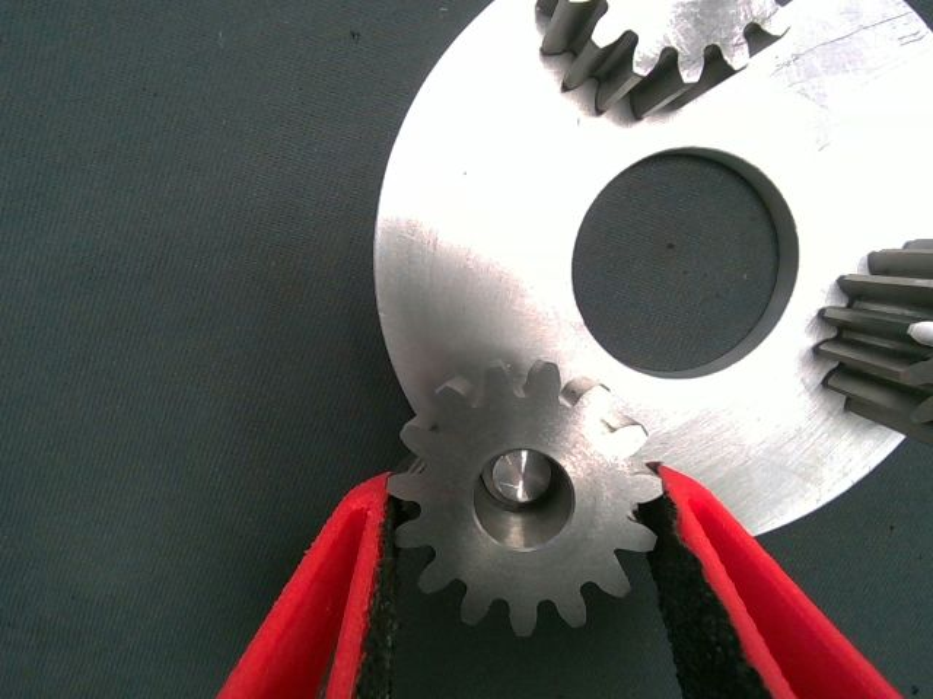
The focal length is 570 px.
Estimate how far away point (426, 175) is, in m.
0.121
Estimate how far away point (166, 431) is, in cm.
14.3
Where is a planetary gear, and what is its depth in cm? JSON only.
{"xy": [526, 487], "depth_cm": 9.5}
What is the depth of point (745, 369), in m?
0.131
